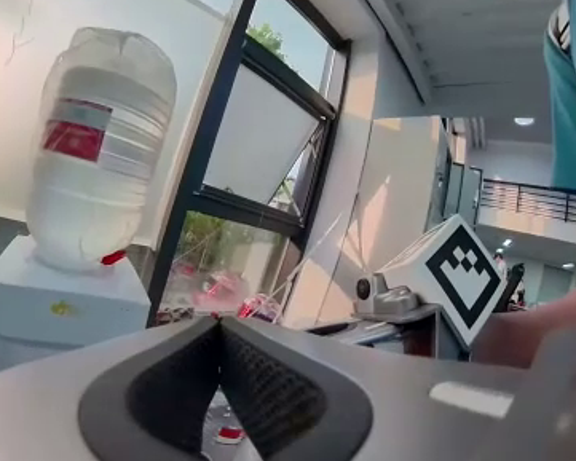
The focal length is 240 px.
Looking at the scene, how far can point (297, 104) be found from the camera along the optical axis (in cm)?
140.5

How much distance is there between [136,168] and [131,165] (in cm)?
1.5

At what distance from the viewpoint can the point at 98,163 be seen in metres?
0.295

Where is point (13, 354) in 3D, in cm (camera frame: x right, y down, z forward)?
(-43.3, 23.7, 21.6)

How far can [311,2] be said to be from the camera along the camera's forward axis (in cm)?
127.5

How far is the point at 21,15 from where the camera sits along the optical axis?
30.2cm

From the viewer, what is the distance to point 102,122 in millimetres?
282

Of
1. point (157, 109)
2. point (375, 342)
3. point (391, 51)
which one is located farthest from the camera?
point (391, 51)

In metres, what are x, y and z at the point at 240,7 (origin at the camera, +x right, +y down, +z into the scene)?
(-0.160, -1.095, 0.890)

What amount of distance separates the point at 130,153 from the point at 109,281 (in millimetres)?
253

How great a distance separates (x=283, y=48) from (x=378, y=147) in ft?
2.768

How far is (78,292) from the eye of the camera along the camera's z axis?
0.290 meters

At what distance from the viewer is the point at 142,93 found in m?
0.324

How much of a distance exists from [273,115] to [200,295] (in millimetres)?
1155

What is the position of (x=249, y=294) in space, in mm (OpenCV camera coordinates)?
(-251, 446, 1650)

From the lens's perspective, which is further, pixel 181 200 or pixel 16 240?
pixel 181 200

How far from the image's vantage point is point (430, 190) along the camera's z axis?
1213mm

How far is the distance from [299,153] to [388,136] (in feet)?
1.805

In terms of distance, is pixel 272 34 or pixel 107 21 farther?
pixel 272 34

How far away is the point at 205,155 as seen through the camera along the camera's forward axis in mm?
943

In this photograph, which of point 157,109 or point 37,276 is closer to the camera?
point 37,276

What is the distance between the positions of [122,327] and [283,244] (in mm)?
1370

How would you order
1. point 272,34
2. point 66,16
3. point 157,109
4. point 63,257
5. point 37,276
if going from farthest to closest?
point 272,34 > point 66,16 > point 157,109 > point 63,257 > point 37,276
